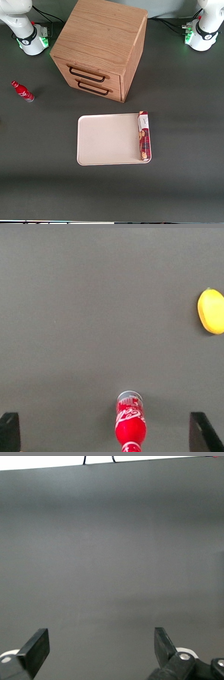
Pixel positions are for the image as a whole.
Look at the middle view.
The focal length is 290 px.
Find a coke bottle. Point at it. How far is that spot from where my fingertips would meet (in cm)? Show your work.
Where the fingertips would meet: pixel (101, 417), depth ≈ 15.5 cm
Coke bottle: pixel (130, 429), depth ≈ 45.5 cm
Ahead = object depth − fingertip depth = 45.5 − 15.5 = 30.0 cm
Right of the fingertips ≈ 2.7 cm
Down from the fingertips ≈ 12.2 cm
Total distance = √(ahead² + right² + down²) = √(30.0² + 2.7² + 12.2²) = 32.5 cm
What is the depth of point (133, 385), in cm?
57.8
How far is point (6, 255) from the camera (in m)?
0.549
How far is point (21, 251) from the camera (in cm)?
54.8
